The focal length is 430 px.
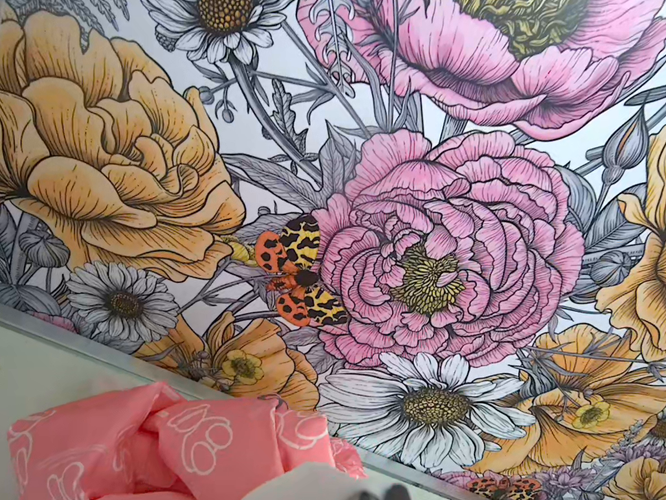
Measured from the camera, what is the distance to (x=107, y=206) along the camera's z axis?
512 millimetres

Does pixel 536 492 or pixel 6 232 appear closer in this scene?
pixel 6 232

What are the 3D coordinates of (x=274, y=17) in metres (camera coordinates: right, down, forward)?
(-0.048, -0.191, 0.400)

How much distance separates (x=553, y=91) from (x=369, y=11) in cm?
19.1

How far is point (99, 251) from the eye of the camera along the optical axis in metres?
0.54

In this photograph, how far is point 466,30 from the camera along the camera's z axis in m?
0.39

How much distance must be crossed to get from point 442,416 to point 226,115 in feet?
1.65

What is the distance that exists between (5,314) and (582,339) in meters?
0.74

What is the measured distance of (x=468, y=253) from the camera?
50.7cm

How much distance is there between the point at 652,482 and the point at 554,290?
51.5 cm

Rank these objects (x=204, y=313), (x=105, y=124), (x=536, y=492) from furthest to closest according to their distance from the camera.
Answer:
(x=536, y=492) > (x=204, y=313) > (x=105, y=124)

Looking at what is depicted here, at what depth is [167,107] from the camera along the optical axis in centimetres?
44.9

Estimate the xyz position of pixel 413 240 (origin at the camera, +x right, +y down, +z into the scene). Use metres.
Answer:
(0.096, -0.010, 0.504)

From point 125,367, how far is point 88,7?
396 millimetres

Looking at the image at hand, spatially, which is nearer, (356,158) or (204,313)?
(356,158)

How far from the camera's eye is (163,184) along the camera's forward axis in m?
0.49

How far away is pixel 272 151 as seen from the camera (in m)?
0.46

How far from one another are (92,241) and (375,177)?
33.2cm

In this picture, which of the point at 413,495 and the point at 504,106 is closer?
the point at 504,106

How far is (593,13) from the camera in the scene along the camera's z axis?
1.225ft

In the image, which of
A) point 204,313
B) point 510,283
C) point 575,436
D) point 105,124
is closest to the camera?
point 105,124

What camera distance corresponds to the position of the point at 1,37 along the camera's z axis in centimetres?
42.9

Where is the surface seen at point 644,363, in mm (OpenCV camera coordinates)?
(458, 155, 580)
